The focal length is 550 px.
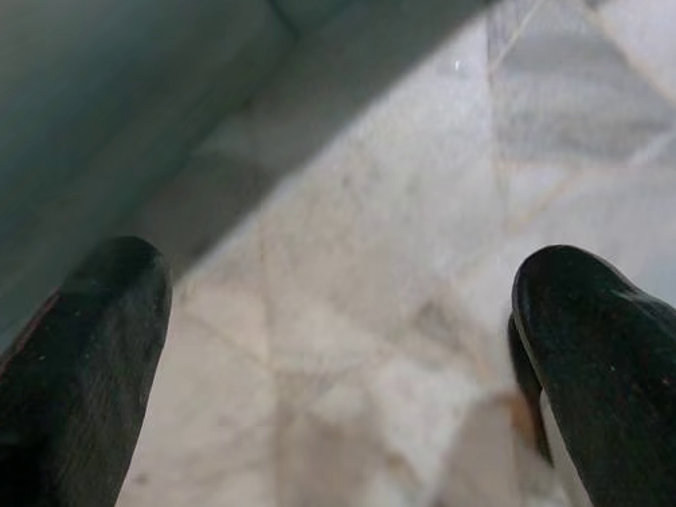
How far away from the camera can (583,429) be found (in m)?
0.082

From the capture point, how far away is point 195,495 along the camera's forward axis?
0.729m

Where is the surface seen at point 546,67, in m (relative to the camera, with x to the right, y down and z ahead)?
(0.236, -0.211, 0.632)

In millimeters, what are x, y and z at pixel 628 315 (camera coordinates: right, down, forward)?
(39, 8, 77)

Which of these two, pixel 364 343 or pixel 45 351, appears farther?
pixel 364 343

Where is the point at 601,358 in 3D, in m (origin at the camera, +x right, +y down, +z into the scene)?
(0.036, 0.014, 0.078)

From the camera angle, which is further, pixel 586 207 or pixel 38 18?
pixel 586 207

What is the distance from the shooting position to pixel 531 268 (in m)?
0.101

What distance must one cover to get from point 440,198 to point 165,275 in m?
0.579

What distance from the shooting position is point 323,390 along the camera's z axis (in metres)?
0.690

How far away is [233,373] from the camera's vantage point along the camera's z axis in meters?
0.709

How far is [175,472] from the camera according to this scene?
0.733 metres

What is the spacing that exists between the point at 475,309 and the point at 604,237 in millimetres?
163

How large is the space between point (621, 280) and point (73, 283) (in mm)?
83

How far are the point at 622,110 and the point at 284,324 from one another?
1.517 ft

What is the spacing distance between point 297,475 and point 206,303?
9.67 inches

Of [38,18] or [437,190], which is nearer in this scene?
[38,18]

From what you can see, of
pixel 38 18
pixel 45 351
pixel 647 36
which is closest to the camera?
pixel 45 351

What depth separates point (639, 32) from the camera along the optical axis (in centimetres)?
61.6

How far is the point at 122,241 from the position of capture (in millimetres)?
97

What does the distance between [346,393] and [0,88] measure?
508mm

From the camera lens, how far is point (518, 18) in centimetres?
63.3

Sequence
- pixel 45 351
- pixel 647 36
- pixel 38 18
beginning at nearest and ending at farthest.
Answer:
pixel 45 351, pixel 38 18, pixel 647 36
